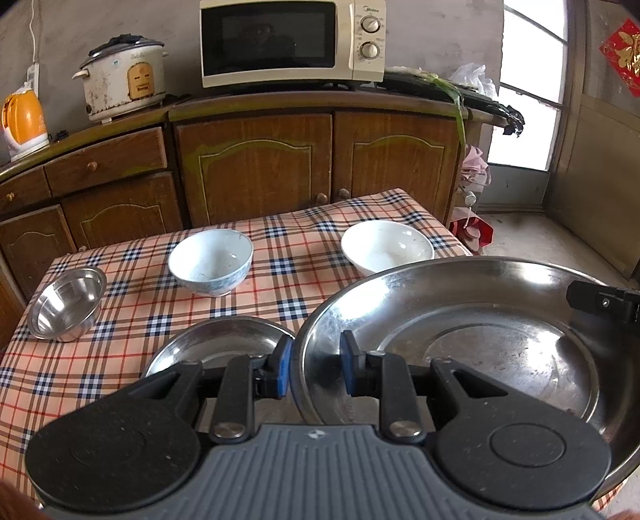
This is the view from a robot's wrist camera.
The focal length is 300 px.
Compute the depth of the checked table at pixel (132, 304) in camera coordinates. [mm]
415
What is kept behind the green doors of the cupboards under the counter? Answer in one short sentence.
The cupboard doors are brown rather than green, and they are closed, so what is inside can't be seen.
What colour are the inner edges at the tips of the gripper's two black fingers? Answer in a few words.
Blue
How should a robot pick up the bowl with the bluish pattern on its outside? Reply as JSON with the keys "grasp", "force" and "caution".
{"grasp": "pinch the rim from above", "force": "gentle but secure", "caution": "keep it level and avoid knocking it, as it may chip"}
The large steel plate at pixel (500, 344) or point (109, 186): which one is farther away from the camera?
point (109, 186)
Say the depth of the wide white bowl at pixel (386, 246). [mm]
523
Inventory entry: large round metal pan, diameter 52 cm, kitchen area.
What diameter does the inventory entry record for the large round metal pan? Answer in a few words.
52 cm
